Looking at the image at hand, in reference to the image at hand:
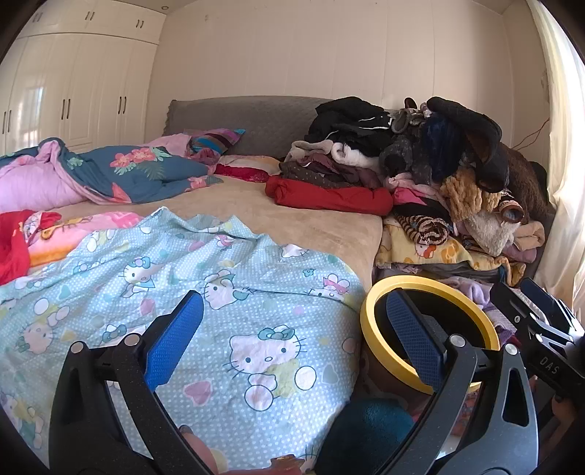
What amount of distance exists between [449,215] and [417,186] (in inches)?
7.42

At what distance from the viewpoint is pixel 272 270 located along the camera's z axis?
16.32 inches

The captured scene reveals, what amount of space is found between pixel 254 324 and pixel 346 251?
1.092 ft

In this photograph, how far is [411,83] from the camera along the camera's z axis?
1.26 m

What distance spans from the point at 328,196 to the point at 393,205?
1.047 feet

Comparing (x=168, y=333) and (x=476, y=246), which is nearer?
(x=168, y=333)

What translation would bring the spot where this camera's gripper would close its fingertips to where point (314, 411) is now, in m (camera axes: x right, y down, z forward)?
(0.024, 0.162, 0.058)

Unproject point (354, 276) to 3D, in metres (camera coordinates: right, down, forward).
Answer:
(0.121, 0.085, 0.424)

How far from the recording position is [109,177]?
664 millimetres

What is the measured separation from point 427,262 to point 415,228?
0.15 meters

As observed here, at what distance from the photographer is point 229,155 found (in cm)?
156.6

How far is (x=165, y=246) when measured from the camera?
41.9cm

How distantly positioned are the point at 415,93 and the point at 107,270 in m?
1.96

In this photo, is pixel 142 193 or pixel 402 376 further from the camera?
pixel 142 193

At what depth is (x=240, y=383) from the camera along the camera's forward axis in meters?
0.20

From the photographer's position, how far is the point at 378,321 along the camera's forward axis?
1.062 feet

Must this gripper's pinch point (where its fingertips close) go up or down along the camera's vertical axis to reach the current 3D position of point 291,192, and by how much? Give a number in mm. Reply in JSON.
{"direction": "up", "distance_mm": 193}

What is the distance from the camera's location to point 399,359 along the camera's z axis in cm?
21.8

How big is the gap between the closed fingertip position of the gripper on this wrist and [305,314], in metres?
0.21

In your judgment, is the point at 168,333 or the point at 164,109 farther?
the point at 164,109

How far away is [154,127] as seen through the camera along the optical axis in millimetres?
2247

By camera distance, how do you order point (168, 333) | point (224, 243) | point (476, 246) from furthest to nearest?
point (476, 246) > point (224, 243) > point (168, 333)

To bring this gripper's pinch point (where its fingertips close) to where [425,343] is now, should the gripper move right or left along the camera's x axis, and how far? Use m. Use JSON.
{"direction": "right", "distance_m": 0.052}

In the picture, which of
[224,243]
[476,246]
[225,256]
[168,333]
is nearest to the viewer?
[168,333]

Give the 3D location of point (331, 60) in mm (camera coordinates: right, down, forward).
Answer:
(317, -1392, 1413)

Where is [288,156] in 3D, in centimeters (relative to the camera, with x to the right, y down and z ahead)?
(-1.7, -36.1, 103.2)

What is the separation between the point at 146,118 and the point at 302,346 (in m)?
3.25
